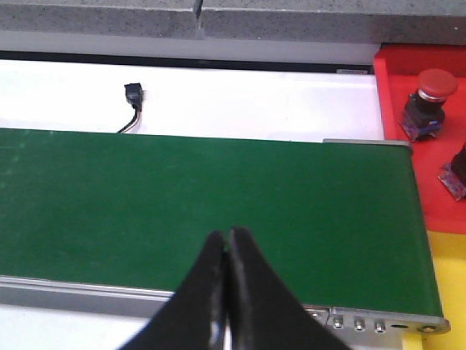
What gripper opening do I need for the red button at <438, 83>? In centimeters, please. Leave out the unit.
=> 3.4
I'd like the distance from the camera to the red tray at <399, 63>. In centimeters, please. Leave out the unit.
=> 50.5
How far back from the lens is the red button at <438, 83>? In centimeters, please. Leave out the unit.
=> 40.0
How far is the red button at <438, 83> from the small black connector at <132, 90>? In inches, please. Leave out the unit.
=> 13.6
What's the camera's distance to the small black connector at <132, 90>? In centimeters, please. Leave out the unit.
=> 51.8
